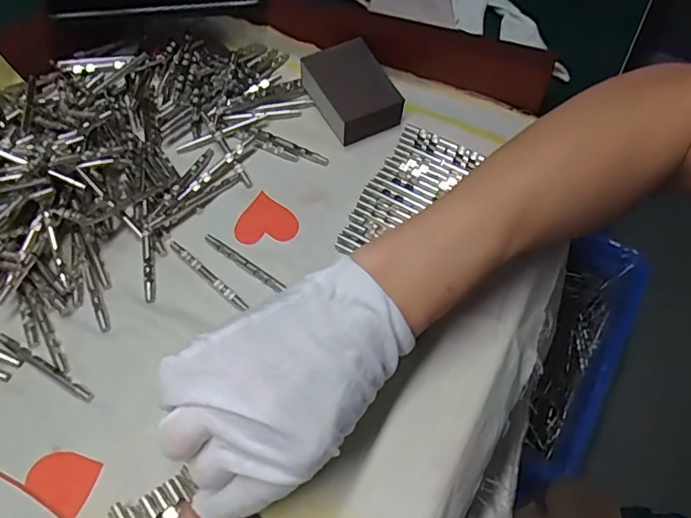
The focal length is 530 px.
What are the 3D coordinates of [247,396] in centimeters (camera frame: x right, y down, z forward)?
(-3.8, 5.3, 20.5)

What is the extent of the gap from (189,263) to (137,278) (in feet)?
0.101

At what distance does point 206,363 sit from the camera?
0.694ft

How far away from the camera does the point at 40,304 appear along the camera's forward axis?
30.7 cm

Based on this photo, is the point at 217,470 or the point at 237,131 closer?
the point at 217,470

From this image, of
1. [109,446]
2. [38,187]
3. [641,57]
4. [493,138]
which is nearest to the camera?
[109,446]

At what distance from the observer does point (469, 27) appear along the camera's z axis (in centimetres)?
45.3

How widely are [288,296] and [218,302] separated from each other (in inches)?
3.44

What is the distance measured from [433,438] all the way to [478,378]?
44 mm

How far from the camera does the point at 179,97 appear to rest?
0.387m

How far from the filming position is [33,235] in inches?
12.54

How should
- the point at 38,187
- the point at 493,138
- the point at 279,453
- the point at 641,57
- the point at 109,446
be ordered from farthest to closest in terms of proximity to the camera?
the point at 641,57 > the point at 493,138 > the point at 38,187 > the point at 109,446 > the point at 279,453

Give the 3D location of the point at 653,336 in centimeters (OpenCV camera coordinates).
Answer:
(31.5, 7.9, 54.5)

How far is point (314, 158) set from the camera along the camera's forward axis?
0.369m

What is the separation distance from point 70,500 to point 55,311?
0.347 ft

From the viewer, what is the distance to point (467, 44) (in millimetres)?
389

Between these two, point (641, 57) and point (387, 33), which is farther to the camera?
point (641, 57)

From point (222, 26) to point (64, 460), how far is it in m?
0.337

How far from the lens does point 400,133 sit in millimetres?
380

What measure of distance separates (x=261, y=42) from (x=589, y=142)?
0.901 feet

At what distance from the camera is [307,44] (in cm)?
41.2

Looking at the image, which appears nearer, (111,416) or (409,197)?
(111,416)

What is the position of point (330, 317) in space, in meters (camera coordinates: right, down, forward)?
(-0.007, 0.026, 0.234)
